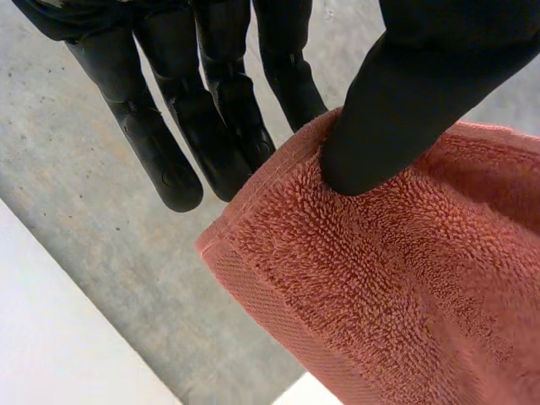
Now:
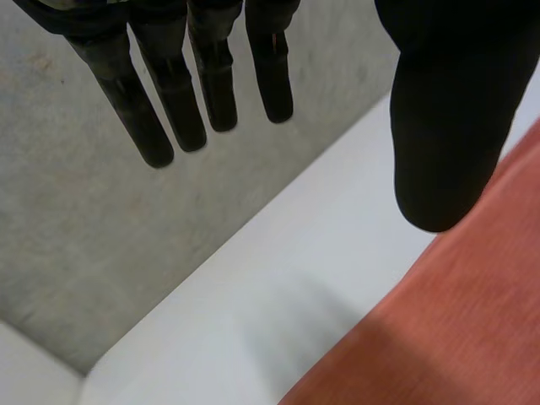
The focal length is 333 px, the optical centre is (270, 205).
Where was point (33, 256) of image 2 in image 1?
[197, 339]
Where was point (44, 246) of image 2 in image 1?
[205, 331]
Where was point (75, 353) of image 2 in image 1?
out of view
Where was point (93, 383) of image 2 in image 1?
out of view
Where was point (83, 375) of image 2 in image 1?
out of view
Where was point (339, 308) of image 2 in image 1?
out of view
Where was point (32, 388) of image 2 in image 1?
out of view
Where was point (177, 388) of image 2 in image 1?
out of view
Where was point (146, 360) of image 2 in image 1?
out of view
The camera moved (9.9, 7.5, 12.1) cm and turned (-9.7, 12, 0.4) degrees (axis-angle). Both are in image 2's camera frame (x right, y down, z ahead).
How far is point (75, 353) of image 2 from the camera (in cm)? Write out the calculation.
In image 1: out of view, so can't triangulate
Depth ≈ 56.9 cm
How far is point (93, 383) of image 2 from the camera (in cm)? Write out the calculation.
In image 1: out of view, so can't triangulate
Depth ≈ 52.2 cm
